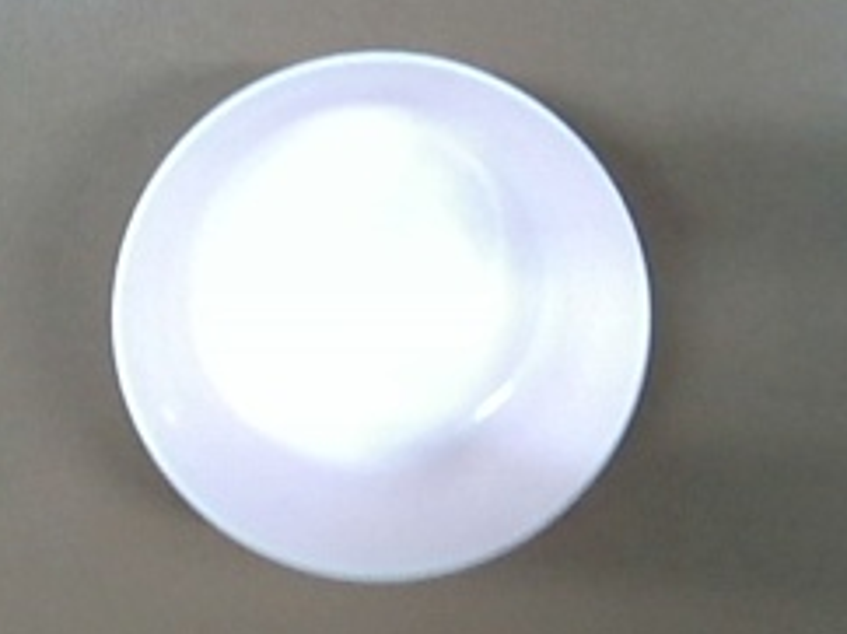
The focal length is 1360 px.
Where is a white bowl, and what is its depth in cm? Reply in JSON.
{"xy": [383, 295], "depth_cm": 34.4}
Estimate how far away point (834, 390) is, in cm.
34.7
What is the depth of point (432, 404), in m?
0.35
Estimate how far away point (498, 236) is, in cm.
33.6
